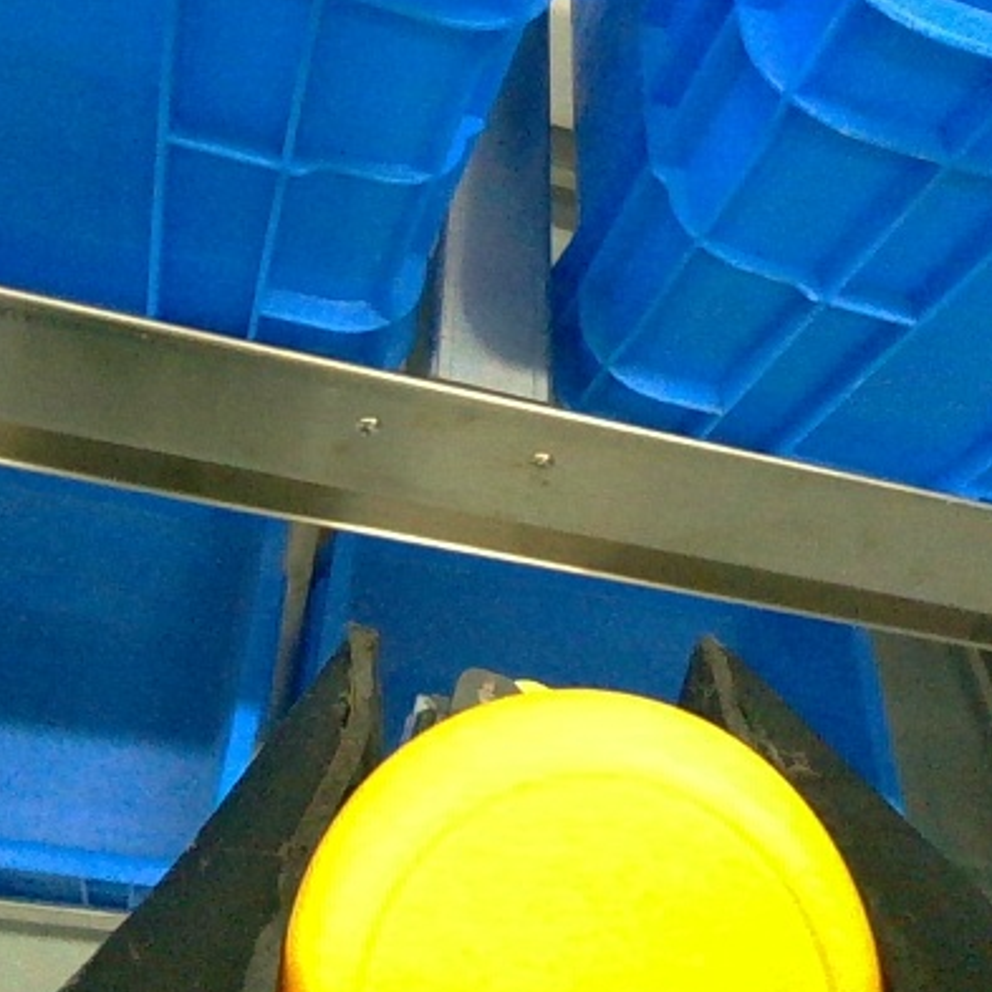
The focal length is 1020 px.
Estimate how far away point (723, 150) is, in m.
0.25
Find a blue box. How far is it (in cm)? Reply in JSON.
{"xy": [907, 99], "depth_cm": 21.8}
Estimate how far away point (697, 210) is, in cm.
26.3
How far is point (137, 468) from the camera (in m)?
0.34
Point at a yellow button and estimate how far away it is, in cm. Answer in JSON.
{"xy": [569, 856], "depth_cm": 6.3}
